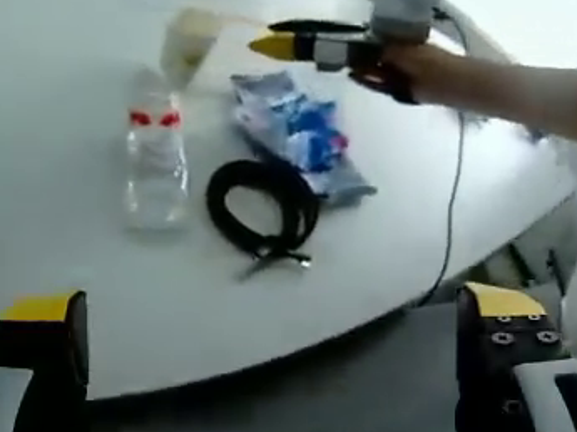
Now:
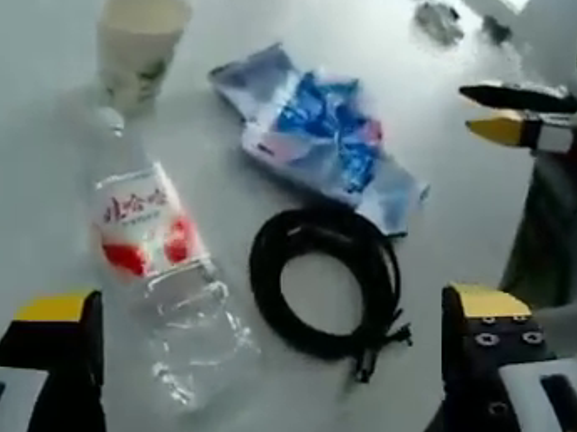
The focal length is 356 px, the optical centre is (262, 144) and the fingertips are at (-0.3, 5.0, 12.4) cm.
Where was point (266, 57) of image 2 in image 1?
[277, 80]
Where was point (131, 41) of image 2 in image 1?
[184, 38]
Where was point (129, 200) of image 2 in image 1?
[147, 113]
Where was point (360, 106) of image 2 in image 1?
[335, 122]
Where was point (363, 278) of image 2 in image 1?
[288, 215]
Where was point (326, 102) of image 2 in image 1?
[300, 106]
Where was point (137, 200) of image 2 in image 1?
[152, 115]
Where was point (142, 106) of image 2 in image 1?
[181, 81]
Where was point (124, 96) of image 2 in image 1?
[171, 72]
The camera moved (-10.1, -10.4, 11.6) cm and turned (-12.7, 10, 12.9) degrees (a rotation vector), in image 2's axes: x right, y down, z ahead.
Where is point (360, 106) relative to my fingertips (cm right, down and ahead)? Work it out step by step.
Match in image 1: (335, 122)
Lens distortion: small
Without the rotation = (335, 122) rotated by (12.7, -10, -12.9) degrees = (258, 33)
Disparity in x = 258 − 360 = -102 px
Pixels from centre = 258 − 262 = -4 px
Depth = (focal length × move right − pixels from centre × move ahead) / disparity = (356 × (-10.1) − (-4) × 11.6) / (-102) = (-3595.6 − (-46.4)) / (-102) = -3549.2 / (-102) = 34.8 cm
Right of the camera ≈ 9.9 cm
Down from the camera ≈ -3.8 cm
From the fingertips = (right, down, depth) − fingertips = (9.9, -3.8, 34.8) − (-0.3, 5.0, 12.4) = (10.2, -8.8, 22.4) cm
Between the fingers? no
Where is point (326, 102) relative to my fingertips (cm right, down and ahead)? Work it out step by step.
Match in image 1: (300, 106)
Lens distortion: small
Without the rotation = (300, 106) rotated by (12.7, -10, -12.9) degrees = (219, 23)
Disparity in x = 219 − 326 = -107 px
Pixels from centre = 219 − 262 = -43 px
Depth = (focal length × move right − pixels from centre × move ahead) / disparity = (356 × (-10.1) − (-43) × 11.6) / (-107) = (-3595.6 − (-498.8)) / (-107) = -3096.8 / (-107) = 28.9 cm
Right of the camera = (x − centre x) × depth / focal length = (326 − 262) × 28.9 / 356 = 5.2 cm
Down from the camera = (y − centre y) × depth / focal length = (102 − 144) × 28.9 / 356 = -3.4 cm
From the fingertips = (right, down, depth) − fingertips = (5.2, -3.4, 28.9) − (-0.3, 5.0, 12.4) = (5.5, -8.4, 16.5) cm
Between the fingers? no
